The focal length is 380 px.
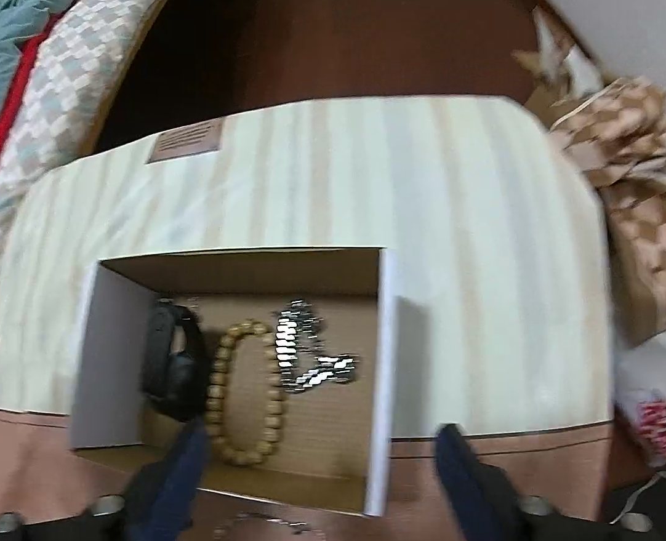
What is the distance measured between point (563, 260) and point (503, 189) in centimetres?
6.4

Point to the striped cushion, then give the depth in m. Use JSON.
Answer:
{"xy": [476, 207], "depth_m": 0.250}

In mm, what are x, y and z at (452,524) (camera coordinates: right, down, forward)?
(75, 150, 183)

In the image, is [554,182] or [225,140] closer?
[554,182]

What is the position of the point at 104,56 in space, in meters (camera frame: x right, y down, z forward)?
(-0.376, -0.386, 0.488)

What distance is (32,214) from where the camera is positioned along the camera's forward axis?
1.134 ft

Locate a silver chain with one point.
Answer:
(312,352)

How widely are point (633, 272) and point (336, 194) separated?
44.4 cm

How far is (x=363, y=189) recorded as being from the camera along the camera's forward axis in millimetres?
271

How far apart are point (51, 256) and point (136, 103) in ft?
3.371

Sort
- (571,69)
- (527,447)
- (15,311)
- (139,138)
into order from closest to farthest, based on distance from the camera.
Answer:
1. (527,447)
2. (15,311)
3. (571,69)
4. (139,138)

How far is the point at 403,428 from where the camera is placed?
0.210m

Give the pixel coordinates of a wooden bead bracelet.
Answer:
[248, 398]

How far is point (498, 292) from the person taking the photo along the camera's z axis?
22.8cm

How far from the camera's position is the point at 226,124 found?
1.054 ft

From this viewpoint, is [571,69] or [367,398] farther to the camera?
[571,69]

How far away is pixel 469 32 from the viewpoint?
966 mm

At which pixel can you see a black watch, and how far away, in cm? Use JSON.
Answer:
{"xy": [174, 364], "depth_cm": 20.2}

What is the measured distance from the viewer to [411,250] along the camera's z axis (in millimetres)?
249

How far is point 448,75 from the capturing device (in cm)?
90.3

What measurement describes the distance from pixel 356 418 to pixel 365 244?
11.4cm
